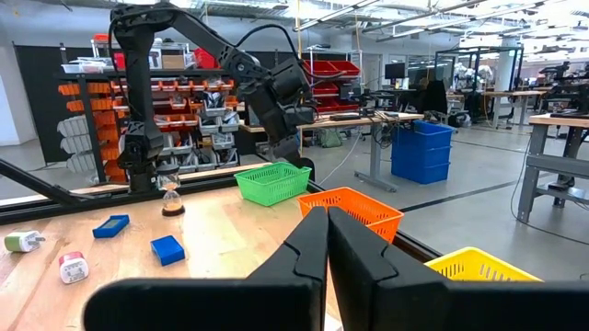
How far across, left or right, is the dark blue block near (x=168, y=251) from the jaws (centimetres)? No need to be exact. Left 21 cm.
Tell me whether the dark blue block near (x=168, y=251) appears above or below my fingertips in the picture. Below.
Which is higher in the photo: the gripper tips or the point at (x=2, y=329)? The gripper tips.
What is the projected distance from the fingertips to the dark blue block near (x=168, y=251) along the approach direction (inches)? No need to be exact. 11 in.
